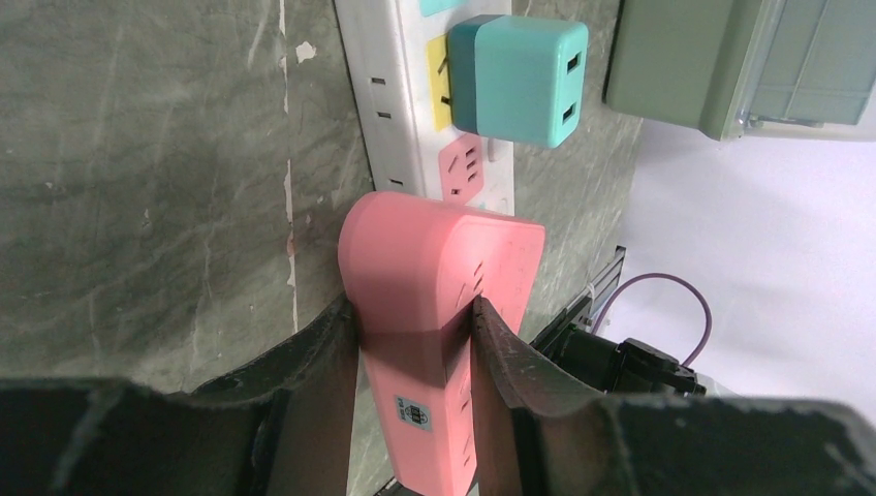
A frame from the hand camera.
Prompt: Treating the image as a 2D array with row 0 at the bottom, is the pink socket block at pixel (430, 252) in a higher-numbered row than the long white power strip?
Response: No

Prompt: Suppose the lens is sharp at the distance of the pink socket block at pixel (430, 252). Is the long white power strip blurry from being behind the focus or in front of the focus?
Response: Behind the focus

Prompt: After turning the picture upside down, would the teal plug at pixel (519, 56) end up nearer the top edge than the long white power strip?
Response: No

